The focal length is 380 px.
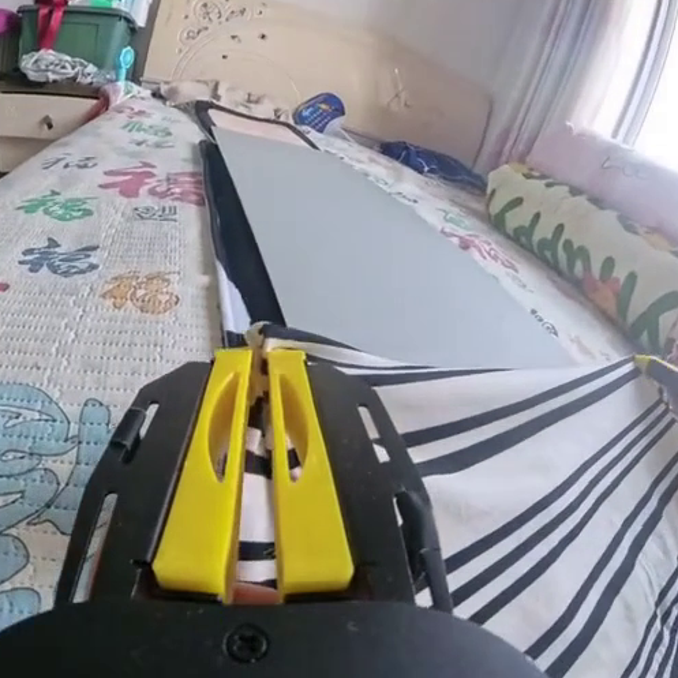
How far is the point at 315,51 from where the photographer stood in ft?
7.36

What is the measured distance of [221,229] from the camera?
1.894 feet

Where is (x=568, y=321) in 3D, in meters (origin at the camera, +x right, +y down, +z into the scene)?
(0.645, -0.050, 0.990)

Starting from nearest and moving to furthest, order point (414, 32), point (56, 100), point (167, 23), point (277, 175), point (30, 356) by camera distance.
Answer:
point (30, 356)
point (277, 175)
point (56, 100)
point (167, 23)
point (414, 32)

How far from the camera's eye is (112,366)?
30.5 centimetres

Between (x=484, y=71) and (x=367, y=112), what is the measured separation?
1165mm

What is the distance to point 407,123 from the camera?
272.5 cm

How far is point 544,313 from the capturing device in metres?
0.94

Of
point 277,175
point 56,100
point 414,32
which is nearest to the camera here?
point 277,175

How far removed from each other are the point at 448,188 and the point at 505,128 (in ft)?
3.21

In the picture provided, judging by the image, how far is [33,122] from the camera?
53.51 inches

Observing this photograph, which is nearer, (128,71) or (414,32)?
(128,71)

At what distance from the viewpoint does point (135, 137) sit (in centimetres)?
103.2

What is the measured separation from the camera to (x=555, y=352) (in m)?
0.71

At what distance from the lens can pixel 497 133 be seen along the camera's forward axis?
269.5cm

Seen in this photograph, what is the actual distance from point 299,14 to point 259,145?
1.66 meters

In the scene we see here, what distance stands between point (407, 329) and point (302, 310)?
15.9 cm

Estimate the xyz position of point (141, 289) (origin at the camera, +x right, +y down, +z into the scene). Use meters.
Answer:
(-0.227, -0.059, 0.401)

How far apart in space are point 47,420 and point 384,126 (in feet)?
9.88

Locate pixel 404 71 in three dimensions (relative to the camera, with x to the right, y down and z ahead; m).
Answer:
(0.580, -1.996, 2.511)

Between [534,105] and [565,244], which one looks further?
[534,105]

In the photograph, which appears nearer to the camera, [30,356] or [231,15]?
[30,356]

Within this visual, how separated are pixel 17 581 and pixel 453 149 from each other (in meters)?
3.48
